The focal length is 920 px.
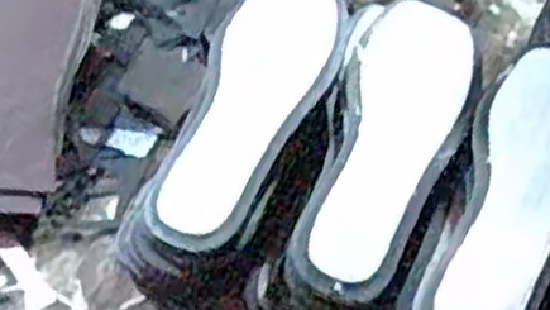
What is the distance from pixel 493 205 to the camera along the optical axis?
1.901ft

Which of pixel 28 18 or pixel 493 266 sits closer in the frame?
pixel 493 266

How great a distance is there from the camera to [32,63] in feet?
2.500

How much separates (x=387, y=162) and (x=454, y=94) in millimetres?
73

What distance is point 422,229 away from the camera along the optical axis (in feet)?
1.999

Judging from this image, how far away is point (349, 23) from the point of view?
661 millimetres

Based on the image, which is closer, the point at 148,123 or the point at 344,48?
the point at 344,48

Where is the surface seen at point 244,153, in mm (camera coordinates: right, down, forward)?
(-19, -1, 583)

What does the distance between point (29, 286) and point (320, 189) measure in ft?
0.787

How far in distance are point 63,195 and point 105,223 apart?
0.160 ft

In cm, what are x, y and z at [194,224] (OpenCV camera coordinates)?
(-5.0, 4.3, 56.1)

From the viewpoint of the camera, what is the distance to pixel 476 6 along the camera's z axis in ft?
2.907

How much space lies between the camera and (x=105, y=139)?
76.9 centimetres

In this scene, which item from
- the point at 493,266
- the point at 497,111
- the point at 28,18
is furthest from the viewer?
the point at 28,18

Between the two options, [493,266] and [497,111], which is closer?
[493,266]

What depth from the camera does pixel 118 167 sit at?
2.486ft

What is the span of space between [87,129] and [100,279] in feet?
0.496

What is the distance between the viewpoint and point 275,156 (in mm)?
587

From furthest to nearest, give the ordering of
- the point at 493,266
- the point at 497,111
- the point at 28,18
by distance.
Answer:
the point at 28,18, the point at 497,111, the point at 493,266

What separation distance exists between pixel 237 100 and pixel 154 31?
10.16 inches

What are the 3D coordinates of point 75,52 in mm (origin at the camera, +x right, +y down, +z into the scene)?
(-168, -86, 772)

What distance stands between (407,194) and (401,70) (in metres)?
0.097

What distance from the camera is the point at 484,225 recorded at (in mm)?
574
